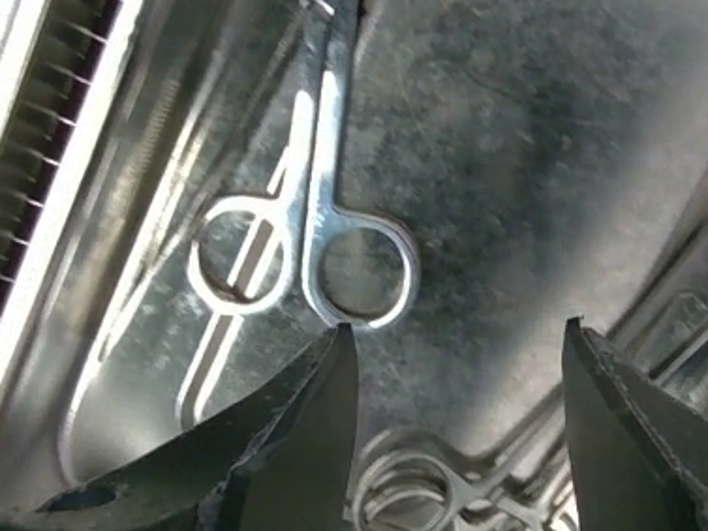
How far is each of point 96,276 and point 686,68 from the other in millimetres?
144

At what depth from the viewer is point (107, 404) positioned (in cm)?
20.9

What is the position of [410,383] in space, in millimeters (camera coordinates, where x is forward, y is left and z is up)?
(202, -15, -29)

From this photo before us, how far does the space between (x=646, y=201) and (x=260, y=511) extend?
13.8 centimetres

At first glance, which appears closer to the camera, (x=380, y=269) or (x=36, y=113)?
(x=36, y=113)

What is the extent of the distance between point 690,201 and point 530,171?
0.040 m

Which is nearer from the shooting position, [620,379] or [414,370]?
[620,379]

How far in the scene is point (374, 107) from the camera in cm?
18.3

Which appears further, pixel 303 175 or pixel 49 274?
pixel 303 175

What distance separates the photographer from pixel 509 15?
0.176 meters

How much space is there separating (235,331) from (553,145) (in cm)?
8.7

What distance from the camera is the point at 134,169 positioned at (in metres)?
0.190

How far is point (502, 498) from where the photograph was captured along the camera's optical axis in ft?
0.685

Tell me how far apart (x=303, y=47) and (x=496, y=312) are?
7.6cm

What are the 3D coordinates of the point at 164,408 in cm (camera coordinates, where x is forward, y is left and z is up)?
(20.8, 4.5, -3.5)

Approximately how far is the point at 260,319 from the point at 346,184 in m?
0.039

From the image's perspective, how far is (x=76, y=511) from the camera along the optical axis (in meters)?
0.071

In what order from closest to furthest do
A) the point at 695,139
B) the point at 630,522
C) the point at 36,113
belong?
1. the point at 630,522
2. the point at 36,113
3. the point at 695,139

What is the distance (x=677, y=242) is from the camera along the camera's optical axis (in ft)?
0.616

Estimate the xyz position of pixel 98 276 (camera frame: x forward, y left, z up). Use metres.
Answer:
(0.198, 0.058, -0.003)

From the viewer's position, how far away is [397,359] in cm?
20.0

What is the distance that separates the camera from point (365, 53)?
7.06 inches

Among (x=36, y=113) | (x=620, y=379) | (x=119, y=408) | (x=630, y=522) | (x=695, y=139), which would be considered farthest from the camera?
(x=119, y=408)
